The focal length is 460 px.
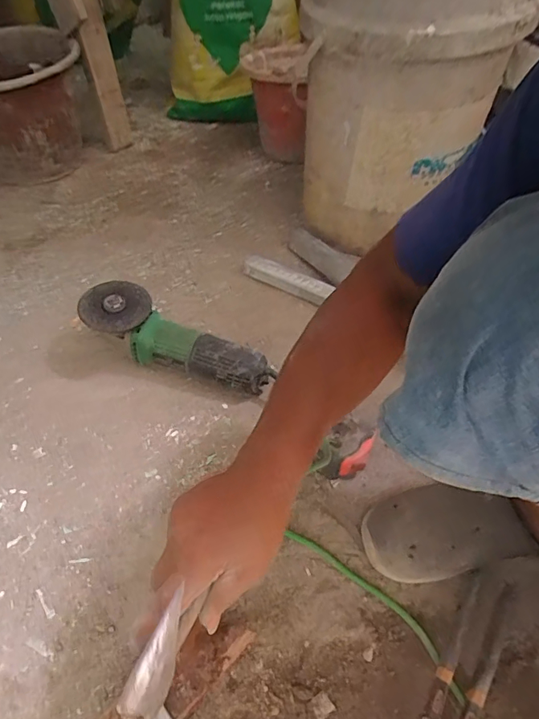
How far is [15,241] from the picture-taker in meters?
0.835

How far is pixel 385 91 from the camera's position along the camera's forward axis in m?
0.676

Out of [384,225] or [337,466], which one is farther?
[384,225]

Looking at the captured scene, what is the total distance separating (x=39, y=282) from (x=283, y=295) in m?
0.413

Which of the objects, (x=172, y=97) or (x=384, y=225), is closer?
(x=384, y=225)

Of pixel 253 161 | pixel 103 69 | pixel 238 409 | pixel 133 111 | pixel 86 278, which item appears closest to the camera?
pixel 238 409

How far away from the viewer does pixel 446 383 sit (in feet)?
0.835

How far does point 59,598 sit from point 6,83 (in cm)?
83.1

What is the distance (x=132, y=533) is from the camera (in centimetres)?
47.6

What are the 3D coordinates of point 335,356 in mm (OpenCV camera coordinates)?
(50, 1, 379)

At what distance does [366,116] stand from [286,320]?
0.289m

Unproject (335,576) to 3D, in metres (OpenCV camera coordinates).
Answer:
(0.070, 0.234, 0.472)

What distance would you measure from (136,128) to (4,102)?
354 millimetres

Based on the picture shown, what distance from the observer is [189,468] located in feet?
1.785

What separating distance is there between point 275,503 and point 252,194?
0.785 metres

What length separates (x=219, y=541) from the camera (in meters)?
0.310

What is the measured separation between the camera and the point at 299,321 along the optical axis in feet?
2.419

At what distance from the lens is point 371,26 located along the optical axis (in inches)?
24.79

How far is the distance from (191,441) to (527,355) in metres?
0.426

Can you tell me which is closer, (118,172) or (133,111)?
(118,172)

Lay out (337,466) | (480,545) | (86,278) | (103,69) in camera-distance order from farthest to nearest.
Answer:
(103,69) > (86,278) > (337,466) > (480,545)

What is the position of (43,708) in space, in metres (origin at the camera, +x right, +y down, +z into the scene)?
(-0.204, 0.316, 0.351)

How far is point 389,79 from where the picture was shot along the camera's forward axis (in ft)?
2.180
